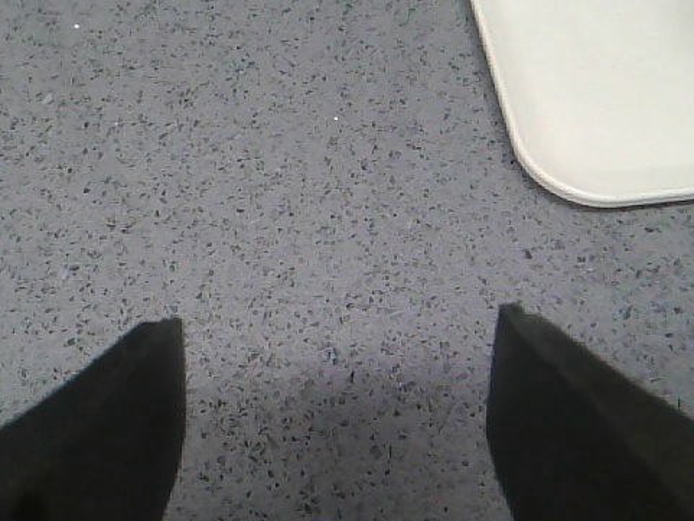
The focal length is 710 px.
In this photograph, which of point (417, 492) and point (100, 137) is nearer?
point (417, 492)

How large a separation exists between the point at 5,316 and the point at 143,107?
10.3 centimetres

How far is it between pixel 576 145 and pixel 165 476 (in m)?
0.243

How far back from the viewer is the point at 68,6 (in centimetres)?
33.1

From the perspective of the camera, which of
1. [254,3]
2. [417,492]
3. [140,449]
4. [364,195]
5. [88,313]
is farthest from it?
[254,3]

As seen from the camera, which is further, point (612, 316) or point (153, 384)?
point (612, 316)

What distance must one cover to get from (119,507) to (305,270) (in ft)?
0.618

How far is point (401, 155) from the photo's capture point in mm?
298

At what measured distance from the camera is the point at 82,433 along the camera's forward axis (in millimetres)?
78

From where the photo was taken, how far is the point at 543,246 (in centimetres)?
28.2

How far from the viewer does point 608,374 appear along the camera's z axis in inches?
3.66

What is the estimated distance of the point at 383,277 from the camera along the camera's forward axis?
0.900ft

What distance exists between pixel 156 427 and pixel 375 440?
0.156m

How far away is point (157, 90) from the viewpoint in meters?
0.310

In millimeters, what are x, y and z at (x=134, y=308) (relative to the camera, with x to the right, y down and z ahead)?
(-79, 18, 267)

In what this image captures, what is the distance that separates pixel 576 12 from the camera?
0.332 metres

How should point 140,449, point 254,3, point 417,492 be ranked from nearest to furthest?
1. point 140,449
2. point 417,492
3. point 254,3

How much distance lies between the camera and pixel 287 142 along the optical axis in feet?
0.984

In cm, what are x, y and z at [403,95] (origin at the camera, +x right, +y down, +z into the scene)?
(2.5, -7.3, 31.2)

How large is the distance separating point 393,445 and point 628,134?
165 millimetres

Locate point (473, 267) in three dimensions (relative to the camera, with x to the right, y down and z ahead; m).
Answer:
(0.049, 0.003, 0.277)

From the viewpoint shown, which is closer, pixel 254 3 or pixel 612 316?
pixel 612 316

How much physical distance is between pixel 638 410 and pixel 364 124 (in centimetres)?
23.5
